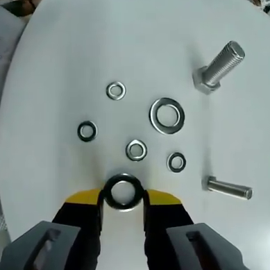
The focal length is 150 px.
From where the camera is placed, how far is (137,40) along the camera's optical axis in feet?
0.486

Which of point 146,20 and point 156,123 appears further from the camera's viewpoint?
point 146,20

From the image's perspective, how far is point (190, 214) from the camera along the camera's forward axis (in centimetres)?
12.7

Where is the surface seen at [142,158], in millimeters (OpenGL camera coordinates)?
(7, -21, -130)

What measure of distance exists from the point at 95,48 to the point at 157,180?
0.153 metres

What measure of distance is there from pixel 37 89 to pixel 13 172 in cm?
9.7

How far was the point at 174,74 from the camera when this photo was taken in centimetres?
14.5

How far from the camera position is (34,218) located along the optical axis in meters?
0.111

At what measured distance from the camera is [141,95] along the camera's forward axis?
0.455 feet

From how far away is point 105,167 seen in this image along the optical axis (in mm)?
126

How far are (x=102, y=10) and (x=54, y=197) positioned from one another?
0.811 feet

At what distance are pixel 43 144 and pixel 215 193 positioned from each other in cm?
18.3

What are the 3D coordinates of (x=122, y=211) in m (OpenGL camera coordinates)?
(-0.010, -0.070, -0.122)

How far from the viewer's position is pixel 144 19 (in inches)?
6.14

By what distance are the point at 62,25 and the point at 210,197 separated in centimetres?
28.3

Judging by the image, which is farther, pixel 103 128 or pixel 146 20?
pixel 146 20

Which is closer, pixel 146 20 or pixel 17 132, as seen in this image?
pixel 17 132

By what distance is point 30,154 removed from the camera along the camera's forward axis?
0.121 metres

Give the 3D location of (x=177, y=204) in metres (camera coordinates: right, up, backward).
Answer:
(0.028, -0.043, -0.082)

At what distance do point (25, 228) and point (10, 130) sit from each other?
11.6 centimetres

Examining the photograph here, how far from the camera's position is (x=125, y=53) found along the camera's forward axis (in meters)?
0.144
